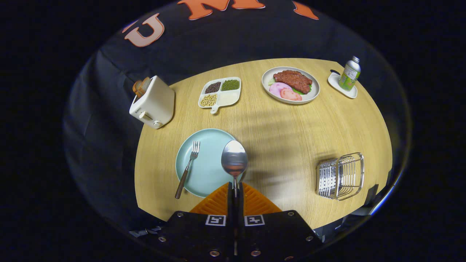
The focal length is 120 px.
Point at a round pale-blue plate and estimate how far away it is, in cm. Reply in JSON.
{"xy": [207, 175], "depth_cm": 30.7}
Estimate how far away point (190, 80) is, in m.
0.561
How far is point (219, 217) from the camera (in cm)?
6.3
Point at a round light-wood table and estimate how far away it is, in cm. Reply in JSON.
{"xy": [291, 131], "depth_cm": 30.1}
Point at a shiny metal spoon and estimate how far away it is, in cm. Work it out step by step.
Position in the image: (235, 161)
Endpoints: (226, 172), (247, 163)
Span in pixels = sqrt((247 - 226)^2 + (172 - 163)^2) = 23 px
Real span ≈ 3.0 cm
Depth = focal length * real span / span in pixels = 120 * 3.0 / 23 = 15.7 cm
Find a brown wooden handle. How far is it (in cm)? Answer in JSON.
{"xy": [187, 168], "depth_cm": 30.8}
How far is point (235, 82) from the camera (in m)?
0.426
